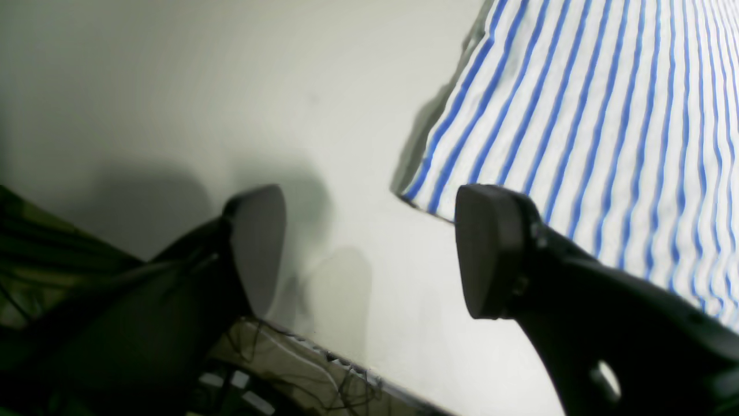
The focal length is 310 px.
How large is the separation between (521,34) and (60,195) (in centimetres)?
31.0

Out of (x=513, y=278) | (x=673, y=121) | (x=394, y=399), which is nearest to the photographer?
(x=513, y=278)

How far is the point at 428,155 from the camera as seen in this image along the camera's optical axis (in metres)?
0.196

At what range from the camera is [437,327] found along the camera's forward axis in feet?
0.562

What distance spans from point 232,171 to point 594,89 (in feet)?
0.851

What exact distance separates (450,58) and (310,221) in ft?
0.490

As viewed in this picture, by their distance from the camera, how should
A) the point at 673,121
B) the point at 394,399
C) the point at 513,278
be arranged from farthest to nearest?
the point at 673,121 > the point at 394,399 > the point at 513,278

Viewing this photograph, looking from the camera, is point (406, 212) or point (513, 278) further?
point (406, 212)

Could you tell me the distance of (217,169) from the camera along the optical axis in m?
0.176

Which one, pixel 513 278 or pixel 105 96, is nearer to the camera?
pixel 513 278

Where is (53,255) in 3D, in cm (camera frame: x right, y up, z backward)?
(-15.8, -2.1, -15.1)

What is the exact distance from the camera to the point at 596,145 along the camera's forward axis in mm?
219

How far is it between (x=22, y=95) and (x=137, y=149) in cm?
7.2

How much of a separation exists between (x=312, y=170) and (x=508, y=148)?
0.128 meters

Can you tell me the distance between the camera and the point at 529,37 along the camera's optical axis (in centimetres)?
23.5

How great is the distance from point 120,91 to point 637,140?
340mm

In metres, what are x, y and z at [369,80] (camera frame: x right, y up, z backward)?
(-0.004, 0.086, -0.205)

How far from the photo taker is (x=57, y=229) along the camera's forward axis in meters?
0.155

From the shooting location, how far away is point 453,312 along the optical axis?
175mm

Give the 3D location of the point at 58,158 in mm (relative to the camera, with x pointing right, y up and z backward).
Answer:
(-170, 29, -165)

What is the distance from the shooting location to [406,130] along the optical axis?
0.199 metres

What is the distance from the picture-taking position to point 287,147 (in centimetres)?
18.5

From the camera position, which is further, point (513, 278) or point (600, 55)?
point (600, 55)
